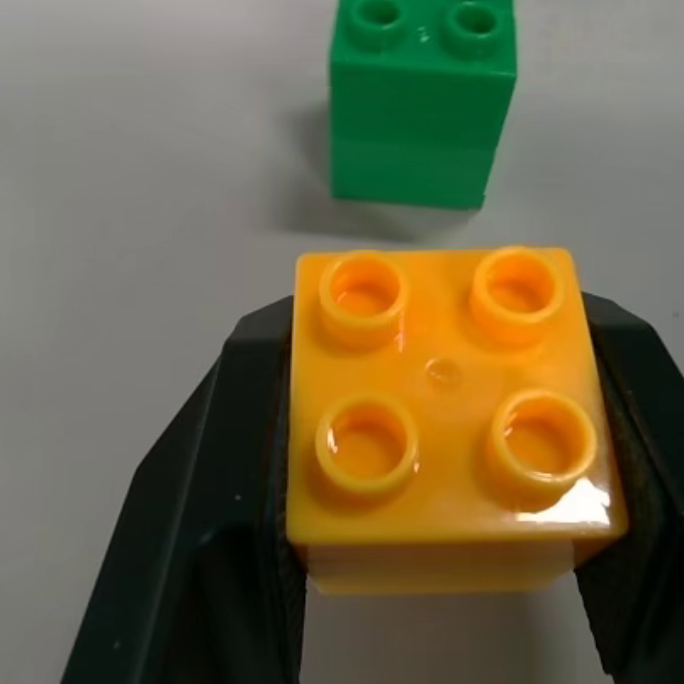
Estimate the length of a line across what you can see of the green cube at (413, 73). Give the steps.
True span: about 3.1 cm
Endpoints: (329, 68), (515, 79)
Span in pixels = sqrt((515 - 329)^2 + (79 - 68)^2) = 186 px
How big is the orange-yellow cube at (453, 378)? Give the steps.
True span: about 4.0 cm
Endpoints: (450, 251), (458, 589)
Span in pixels = sqrt((458 - 450)^2 + (589 - 251)^2) = 338 px
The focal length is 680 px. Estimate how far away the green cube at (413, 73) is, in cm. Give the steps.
Distance from the camera = focal length * true span / span in pixels = 680 * 3.1 / 186 = 11.3 cm
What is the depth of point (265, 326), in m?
0.084
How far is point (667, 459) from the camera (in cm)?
6.2
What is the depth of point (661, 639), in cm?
6.4
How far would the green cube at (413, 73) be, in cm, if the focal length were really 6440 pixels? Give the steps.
Distance from the camera = focal length * true span / span in pixels = 6440 * 3.1 / 186 = 107.3 cm
